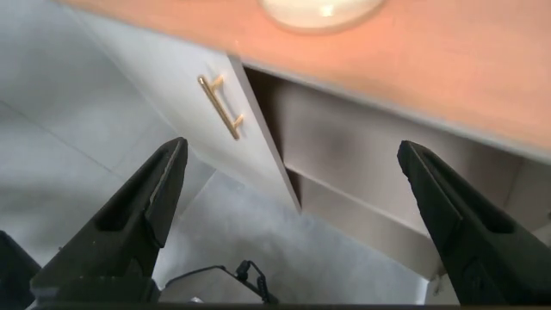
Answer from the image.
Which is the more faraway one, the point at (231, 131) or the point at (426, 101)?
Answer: The point at (231, 131)
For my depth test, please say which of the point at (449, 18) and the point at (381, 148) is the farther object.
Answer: The point at (381, 148)
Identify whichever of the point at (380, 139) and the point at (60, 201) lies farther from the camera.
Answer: The point at (60, 201)
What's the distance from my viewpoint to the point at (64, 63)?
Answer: 576 mm
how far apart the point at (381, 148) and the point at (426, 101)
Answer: 397 mm
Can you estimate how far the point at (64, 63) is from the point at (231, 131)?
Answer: 393 mm
